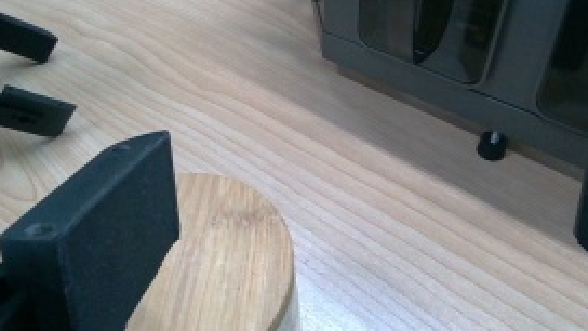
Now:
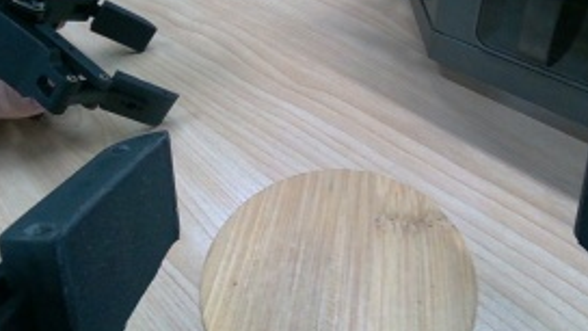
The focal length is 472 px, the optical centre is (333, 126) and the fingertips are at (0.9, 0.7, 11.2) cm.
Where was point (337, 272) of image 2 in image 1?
[170, 267]
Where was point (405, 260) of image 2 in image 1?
[232, 252]
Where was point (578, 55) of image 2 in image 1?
[442, 51]
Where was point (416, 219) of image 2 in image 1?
[249, 215]
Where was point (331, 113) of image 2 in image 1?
[231, 115]
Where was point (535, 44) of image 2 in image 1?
[401, 42]
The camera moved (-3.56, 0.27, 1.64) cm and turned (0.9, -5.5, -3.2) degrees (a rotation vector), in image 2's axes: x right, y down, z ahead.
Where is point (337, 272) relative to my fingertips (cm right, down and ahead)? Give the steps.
In image 1: (170, 267)
Lens distortion: small
Without the rotation = (170, 267) rotated by (-0.9, 5.5, 3.2) degrees = (211, 263)
Shift in x = 211 - 337 = -126 px
Pixels from centre = 211 - 333 = -122 px
Depth = (focal length × move right - pixels from centre × move ahead) / shift = (472 × (-3.56) - (-122) × 1.64) / (-126) = (-1680.32 - (-200.08)) / (-126) = -1480.24 / (-126) = 11.7 cm
Right of the camera = (x - centre x) × depth / focal length = (337 - 333) × 11.7 / 472 = 0.1 cm
Down from the camera = (y - centre y) × depth / focal length = (272 - 126) × 11.7 / 472 = 3.6 cm
Offset = (right, down, depth) - fingertips = (0.1, 3.6, 11.7) - (0.9, 0.7, 11.2) = (-0.8, 2.9, 0.5) cm
Would closing now pinch that exact spot? no
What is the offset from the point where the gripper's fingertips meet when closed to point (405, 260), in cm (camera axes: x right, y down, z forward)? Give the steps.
In image 1: (232, 252)
Lens distortion: small
Without the rotation = (232, 252) rotated by (-0.9, 5.5, 3.2) degrees = (271, 253)
Shift in x = 271 - 405 = -134 px
Pixels from centre = 271 - 333 = -62 px
Depth = (focal length × move right - pixels from centre × move ahead) / shift = (472 × (-3.56) - (-62) × 1.64) / (-134) = (-1680.32 - (-101.68)) / (-134) = -1578.64 / (-134) = 11.8 cm
Right of the camera = (x - centre x) × depth / focal length = (405 - 333) × 11.8 / 472 = 1.8 cm
Down from the camera = (y - centre y) × depth / focal length = (260 - 126) × 11.8 / 472 = 3.4 cm
Offset = (right, down, depth) - fingertips = (1.8, 3.4, 11.8) - (0.9, 0.7, 11.2) = (0.9, 2.7, 0.6) cm
Would closing now pinch that exact spot? no
